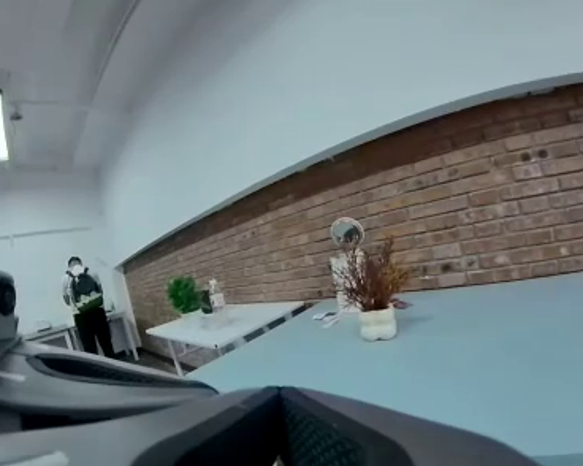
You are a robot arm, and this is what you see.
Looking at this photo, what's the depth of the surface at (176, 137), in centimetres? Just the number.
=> 167.9
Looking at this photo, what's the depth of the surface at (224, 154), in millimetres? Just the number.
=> 1365
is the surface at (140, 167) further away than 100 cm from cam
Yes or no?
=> Yes
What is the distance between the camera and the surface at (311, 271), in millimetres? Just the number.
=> 1200
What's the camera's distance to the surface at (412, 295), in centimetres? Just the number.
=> 85.6
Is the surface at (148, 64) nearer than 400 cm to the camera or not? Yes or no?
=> Yes
